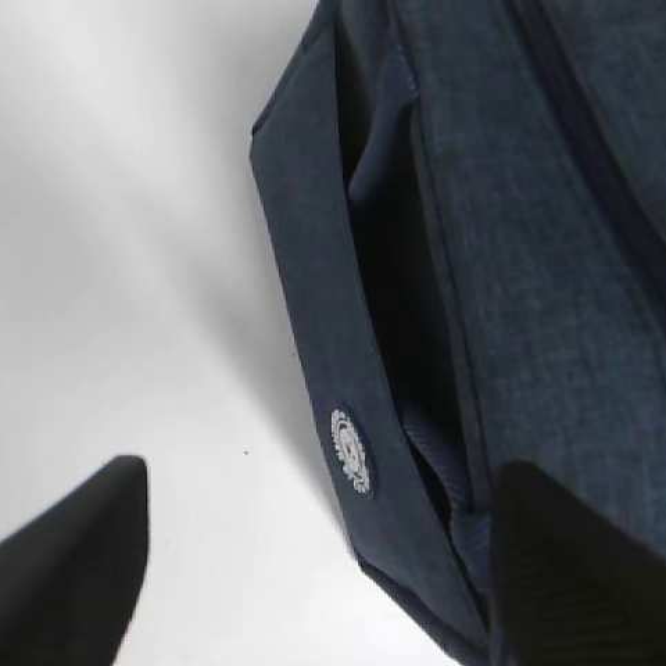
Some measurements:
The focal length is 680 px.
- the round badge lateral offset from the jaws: Right: 11 millimetres
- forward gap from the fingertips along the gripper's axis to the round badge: 87 millimetres
